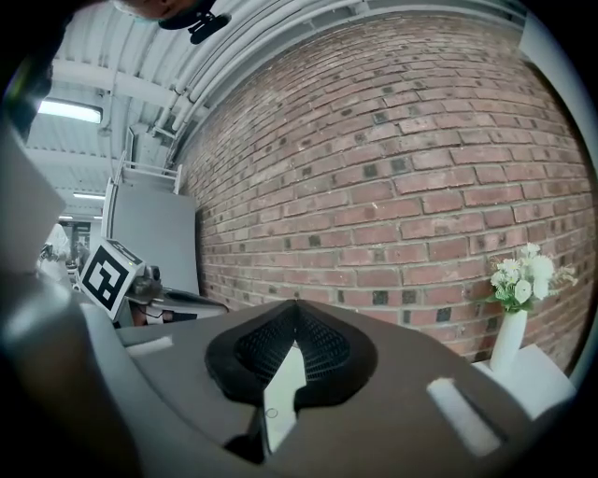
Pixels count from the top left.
shallower of the surface at (271, 106) and the surface at (321, 347) ... the surface at (321, 347)
the surface at (344, 232) distance from viewpoint ... 0.391 meters
depth reading for the surface at (187, 136) ... 1.365 meters
